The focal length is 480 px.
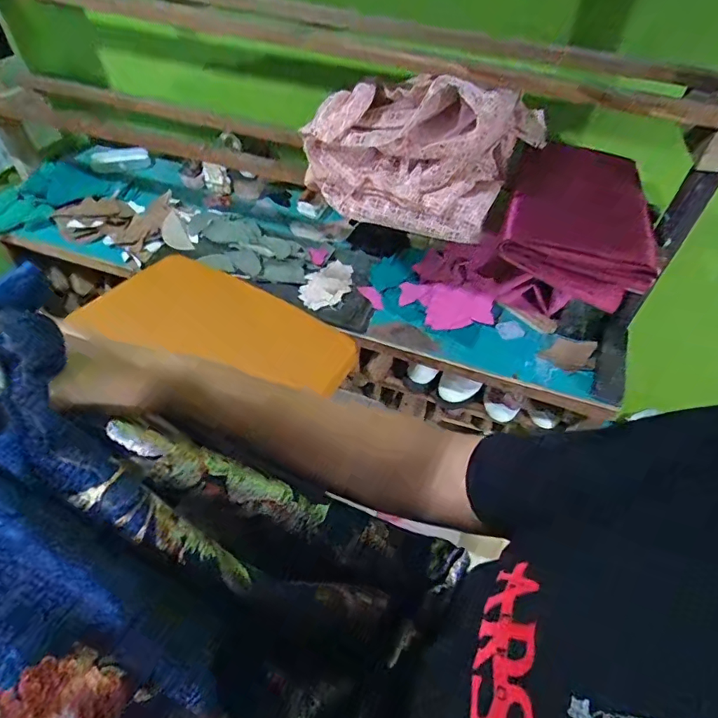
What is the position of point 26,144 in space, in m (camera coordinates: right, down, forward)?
(-0.841, -0.543, 1.211)

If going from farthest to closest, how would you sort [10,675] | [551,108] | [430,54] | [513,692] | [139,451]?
1. [551,108]
2. [430,54]
3. [139,451]
4. [513,692]
5. [10,675]

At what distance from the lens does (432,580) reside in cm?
36.8

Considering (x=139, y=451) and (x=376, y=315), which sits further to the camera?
(x=376, y=315)

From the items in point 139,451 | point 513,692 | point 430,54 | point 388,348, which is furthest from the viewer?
point 388,348

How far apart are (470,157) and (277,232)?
0.560 meters

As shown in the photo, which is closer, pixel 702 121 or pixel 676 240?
pixel 702 121

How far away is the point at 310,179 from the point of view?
826 millimetres

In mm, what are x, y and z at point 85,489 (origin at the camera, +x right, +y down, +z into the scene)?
(-107, 51, 187)

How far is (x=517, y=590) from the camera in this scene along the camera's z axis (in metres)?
0.229

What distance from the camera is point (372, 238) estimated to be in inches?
44.59

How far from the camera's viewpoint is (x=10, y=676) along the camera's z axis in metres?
0.177

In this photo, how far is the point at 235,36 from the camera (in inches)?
40.56

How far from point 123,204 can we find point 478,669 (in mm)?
1310

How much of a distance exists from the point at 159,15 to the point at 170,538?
119.9 cm

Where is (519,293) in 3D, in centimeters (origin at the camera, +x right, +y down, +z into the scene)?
(34.5, -14.0, 102.6)

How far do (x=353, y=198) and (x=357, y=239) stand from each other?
320mm

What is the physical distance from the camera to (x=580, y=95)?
0.613 meters

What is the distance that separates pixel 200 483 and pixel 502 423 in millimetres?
1010

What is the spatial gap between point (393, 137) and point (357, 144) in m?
0.058

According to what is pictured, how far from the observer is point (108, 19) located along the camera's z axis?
108.1cm

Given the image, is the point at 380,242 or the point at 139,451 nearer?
the point at 139,451

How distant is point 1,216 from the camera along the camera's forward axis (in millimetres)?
1135
